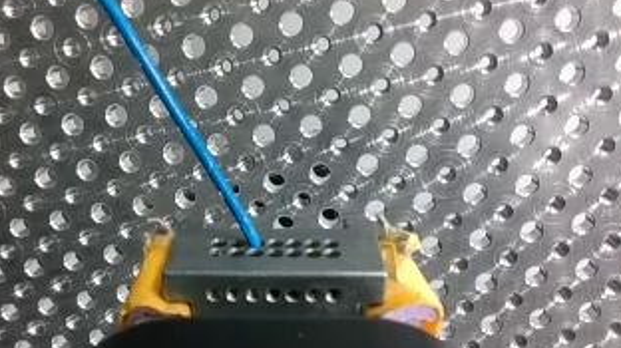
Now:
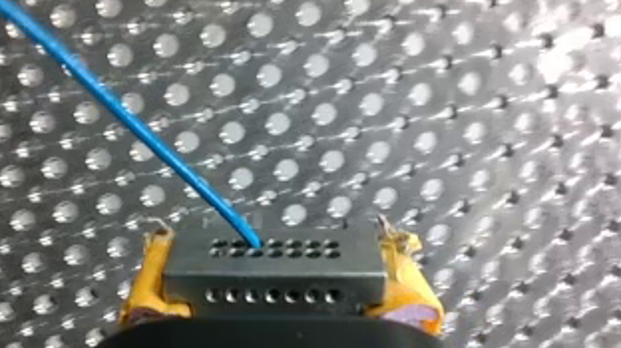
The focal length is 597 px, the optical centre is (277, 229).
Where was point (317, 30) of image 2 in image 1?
out of view
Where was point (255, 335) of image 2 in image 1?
on the gripper
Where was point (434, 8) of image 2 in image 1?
out of view
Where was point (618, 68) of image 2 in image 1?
out of view
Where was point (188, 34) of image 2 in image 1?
out of view
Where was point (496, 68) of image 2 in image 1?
out of view
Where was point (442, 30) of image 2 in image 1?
out of view
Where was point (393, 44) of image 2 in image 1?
out of view
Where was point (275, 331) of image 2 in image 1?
on the gripper
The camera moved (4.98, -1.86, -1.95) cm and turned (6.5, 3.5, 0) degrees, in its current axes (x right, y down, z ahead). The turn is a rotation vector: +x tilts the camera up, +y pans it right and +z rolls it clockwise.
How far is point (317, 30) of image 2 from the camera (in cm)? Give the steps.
In image 1: out of view, so can't triangulate
Depth ≈ 24.4 cm
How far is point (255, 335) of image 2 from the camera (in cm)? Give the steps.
In image 1: it moves with the camera, so can't triangulate
Depth ≈ 8.5 cm
